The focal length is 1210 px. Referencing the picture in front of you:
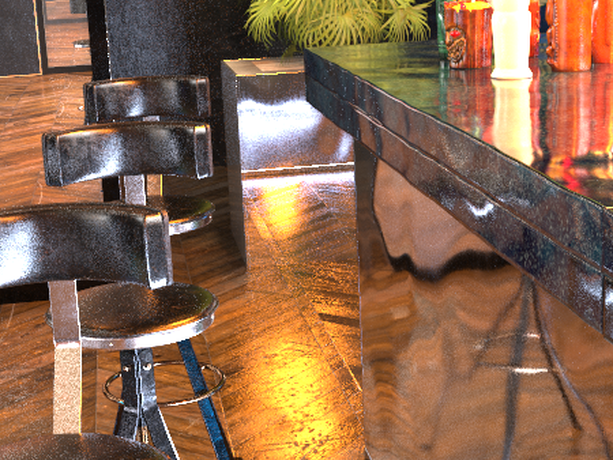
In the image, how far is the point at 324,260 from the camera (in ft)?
18.1

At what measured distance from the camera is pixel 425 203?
2499mm

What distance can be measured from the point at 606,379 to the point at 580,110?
0.50 metres

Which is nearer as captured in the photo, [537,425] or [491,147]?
[491,147]

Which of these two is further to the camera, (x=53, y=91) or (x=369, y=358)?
(x=53, y=91)

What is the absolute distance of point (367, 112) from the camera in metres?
2.44

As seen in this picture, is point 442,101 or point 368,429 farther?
point 368,429

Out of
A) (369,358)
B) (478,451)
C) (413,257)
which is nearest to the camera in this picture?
(478,451)

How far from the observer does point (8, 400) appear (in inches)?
158

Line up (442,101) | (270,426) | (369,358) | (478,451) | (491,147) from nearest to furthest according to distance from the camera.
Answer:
(491,147) → (442,101) → (478,451) → (369,358) → (270,426)

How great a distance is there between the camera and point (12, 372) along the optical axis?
4.27 metres

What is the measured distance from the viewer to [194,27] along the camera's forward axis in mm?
7669

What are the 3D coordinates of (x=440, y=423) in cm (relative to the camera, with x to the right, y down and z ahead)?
(28, 41, 253)

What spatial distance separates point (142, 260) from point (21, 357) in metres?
2.94

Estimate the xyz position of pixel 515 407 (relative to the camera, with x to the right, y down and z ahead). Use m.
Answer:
(0.35, 0.30, 2.01)

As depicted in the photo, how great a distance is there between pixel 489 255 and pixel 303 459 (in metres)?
1.53

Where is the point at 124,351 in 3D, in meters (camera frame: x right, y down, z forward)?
(-0.34, 0.23, 2.27)

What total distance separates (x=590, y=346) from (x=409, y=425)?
1.22m

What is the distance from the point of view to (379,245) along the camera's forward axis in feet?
9.84

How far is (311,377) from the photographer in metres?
4.08

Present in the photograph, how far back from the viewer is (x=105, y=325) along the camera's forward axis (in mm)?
2130

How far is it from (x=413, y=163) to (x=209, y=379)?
7.15ft

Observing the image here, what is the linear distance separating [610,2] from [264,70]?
321cm
